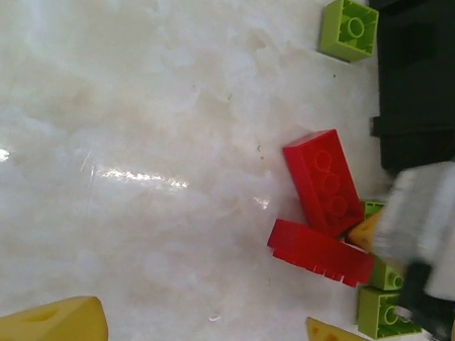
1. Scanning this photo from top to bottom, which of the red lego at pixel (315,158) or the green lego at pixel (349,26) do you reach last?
The red lego.
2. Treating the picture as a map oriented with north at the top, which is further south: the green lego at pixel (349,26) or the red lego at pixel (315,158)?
The red lego.
